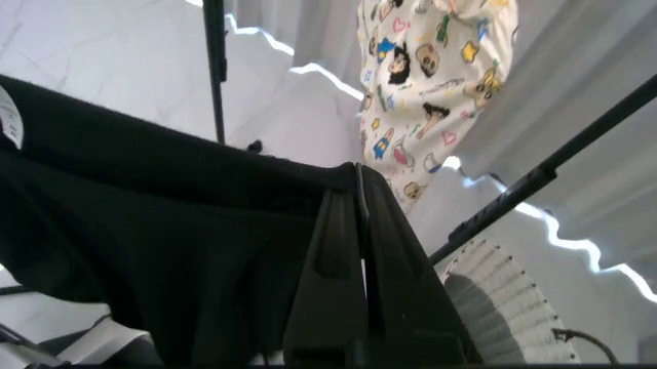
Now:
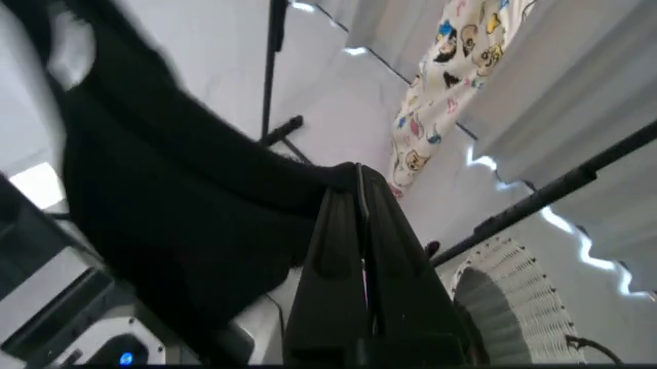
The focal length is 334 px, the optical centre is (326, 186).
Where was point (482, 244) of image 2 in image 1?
[459, 251]
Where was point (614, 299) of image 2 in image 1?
[587, 280]
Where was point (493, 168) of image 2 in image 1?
[457, 167]
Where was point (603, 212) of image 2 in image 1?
[563, 194]
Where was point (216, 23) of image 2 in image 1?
[156, 57]
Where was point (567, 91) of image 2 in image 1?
[512, 85]
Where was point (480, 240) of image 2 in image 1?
[456, 247]
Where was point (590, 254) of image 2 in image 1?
[558, 236]
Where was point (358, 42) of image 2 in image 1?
[304, 60]
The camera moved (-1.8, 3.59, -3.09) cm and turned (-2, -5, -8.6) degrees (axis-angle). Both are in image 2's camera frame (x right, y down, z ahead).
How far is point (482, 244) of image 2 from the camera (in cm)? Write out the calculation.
Match in image 1: (459, 251)
Lens distortion: small
Without the rotation = (459, 251) rotated by (2, 5, 8.6) degrees = (482, 263)
Parallax in y = 263 - 244 = 19 px
Pixels from centre = 263 - 186 = 77 px
Depth = (focal length × move down - pixels from centre × move ahead) / parallax = (334 × 3.59 - 77 × (-3.09)) / 19 = (1199.06 - (-237.93)) / 19 = 1436.99 / 19 = 75.6 cm
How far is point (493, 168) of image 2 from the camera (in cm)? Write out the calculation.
Match in image 1: (457, 167)
Lens distortion: small
Without the rotation = (457, 167) rotated by (2, 5, 8.6) degrees = (494, 177)
Parallax in y = 177 - 168 = 9 px, too small to triangulate
Depth by eye ≈ 146.8 cm
